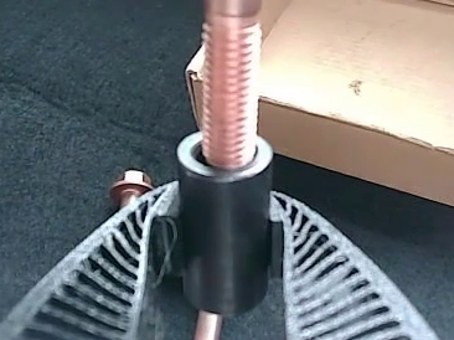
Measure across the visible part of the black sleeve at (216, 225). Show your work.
Actual span ≈ 2.0 cm
Endpoints: (178, 224), (271, 228)
Span in the image = √((271 - 178)² + (228 - 224)²) = 93 px
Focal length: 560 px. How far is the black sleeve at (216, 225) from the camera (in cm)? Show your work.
Distance = focal length · actual span / span in the image = 560 · 2.0 / 93 = 12.0 cm
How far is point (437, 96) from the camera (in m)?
0.306
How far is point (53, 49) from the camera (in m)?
0.357
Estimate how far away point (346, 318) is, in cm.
9.1
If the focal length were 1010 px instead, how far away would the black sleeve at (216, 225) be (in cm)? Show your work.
Distance = focal length · actual span / span in the image = 1010 · 2.0 / 93 = 21.7 cm
